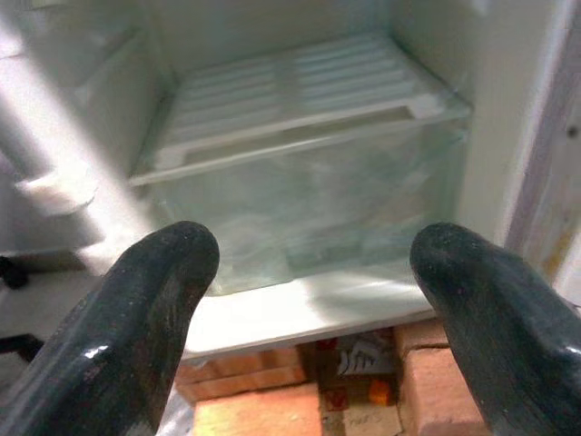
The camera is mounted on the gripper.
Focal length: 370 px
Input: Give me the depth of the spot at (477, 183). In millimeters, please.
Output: 431 mm
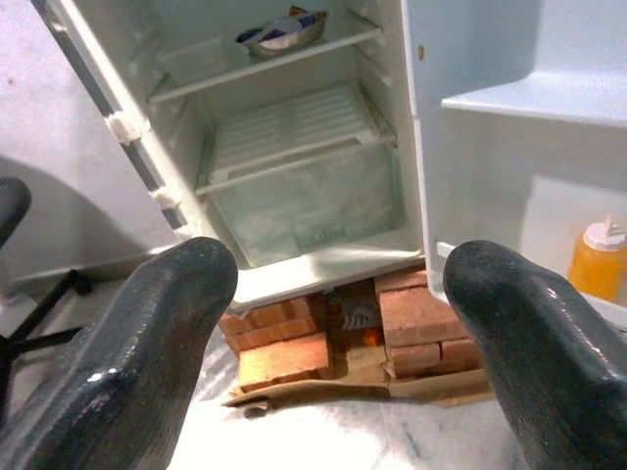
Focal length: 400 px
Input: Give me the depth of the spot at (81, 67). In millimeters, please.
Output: 510 mm
